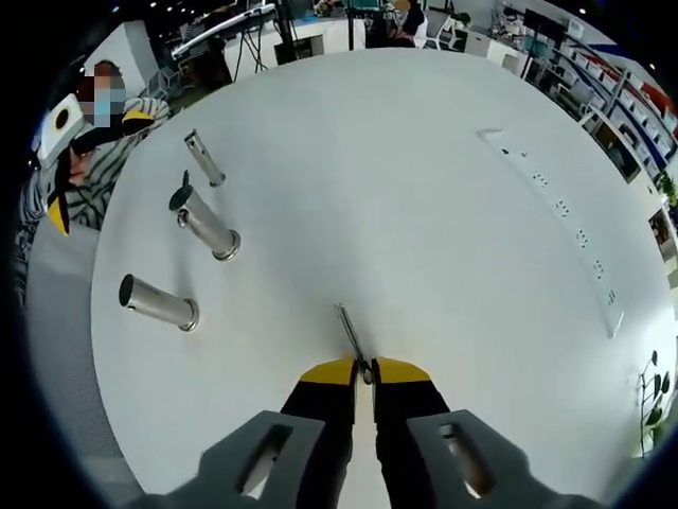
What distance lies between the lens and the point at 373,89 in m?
0.260

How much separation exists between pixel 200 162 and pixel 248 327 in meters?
0.152

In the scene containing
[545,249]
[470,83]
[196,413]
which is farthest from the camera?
[470,83]

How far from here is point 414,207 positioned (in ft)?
0.549

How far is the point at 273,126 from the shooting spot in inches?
8.86

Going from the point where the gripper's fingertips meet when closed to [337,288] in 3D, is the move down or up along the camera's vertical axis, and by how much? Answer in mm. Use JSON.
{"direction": "up", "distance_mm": 43}

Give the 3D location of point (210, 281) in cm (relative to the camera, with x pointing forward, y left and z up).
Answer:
(14.7, 11.0, -1.7)

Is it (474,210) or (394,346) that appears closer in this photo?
(394,346)

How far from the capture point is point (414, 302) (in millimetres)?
137

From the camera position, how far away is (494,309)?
13.2 centimetres

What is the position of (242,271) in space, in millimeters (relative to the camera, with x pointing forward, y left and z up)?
(150, 81, -9)

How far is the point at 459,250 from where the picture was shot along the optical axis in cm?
15.1

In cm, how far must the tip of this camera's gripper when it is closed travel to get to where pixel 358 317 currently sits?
2.8

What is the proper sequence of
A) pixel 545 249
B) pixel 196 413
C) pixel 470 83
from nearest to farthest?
pixel 196 413 < pixel 545 249 < pixel 470 83

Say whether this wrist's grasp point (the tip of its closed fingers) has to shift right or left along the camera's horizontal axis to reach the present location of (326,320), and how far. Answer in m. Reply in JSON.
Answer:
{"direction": "left", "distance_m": 0.020}

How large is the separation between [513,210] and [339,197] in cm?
15.9

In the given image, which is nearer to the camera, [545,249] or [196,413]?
[196,413]

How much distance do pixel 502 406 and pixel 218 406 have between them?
19.6 cm

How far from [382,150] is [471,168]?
9.1 cm

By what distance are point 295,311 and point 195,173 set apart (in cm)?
21.0

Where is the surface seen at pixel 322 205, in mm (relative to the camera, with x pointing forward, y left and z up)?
(170, 24, 42)

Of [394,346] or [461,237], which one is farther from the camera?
[461,237]

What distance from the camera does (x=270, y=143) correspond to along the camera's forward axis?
0.688 ft

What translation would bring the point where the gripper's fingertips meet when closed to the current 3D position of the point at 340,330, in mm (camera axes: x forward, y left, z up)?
(7, 11, 18)

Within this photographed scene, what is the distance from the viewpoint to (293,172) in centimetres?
18.7

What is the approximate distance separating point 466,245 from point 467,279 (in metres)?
0.027

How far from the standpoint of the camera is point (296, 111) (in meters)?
0.238
